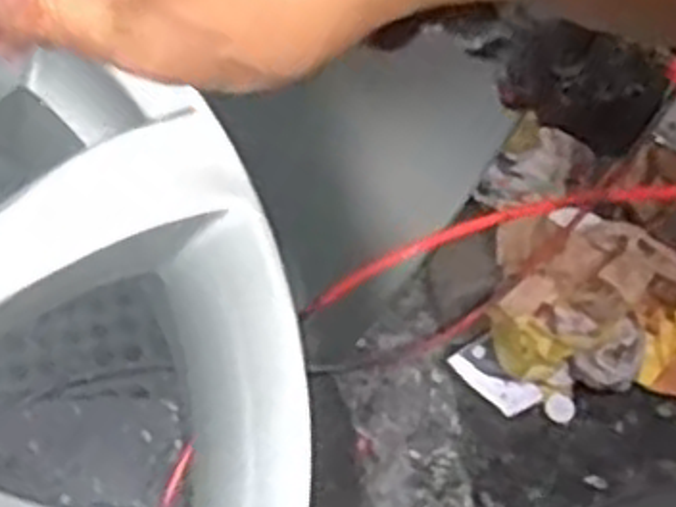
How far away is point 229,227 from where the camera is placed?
470mm

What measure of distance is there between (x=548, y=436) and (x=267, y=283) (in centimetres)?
114.1

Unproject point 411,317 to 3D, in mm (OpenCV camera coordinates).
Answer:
(100, 88, 1608)

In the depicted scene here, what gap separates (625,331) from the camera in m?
1.574

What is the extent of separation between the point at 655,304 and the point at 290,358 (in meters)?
1.205

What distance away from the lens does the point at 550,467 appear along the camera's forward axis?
1530 mm

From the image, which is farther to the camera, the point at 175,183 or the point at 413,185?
the point at 413,185

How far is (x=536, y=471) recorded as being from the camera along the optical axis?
5.006ft

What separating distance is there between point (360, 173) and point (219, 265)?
822mm

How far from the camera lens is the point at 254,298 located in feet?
1.523

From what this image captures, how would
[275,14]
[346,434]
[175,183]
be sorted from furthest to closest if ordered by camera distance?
[346,434] > [175,183] > [275,14]

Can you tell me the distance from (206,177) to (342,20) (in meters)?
0.197

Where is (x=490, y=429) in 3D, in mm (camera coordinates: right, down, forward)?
(197, 227, 1532)

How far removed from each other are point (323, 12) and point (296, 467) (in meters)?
0.206

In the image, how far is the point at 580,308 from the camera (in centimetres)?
156.1

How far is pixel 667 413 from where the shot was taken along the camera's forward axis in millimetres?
1575

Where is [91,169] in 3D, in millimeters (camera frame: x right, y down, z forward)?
(-99, -33, 465)

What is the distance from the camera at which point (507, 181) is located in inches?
64.72

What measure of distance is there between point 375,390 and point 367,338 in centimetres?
6.8

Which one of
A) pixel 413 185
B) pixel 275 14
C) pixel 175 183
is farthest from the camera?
pixel 413 185

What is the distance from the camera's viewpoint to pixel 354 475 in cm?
146.2

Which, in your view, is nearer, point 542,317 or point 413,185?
point 413,185

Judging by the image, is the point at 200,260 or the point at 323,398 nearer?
the point at 200,260
